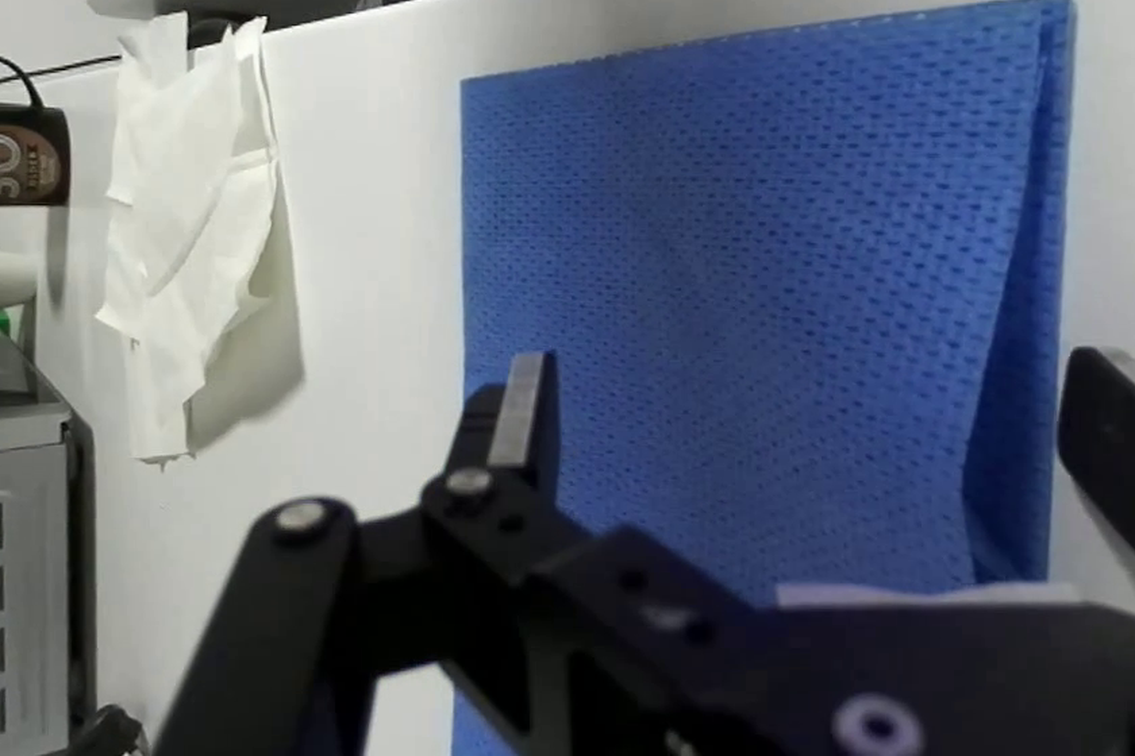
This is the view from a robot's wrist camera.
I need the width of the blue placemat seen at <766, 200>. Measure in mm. 123 millimeters
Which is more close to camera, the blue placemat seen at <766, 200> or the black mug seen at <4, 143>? The blue placemat
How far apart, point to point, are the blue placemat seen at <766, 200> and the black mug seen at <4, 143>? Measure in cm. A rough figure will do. 78 centimeters
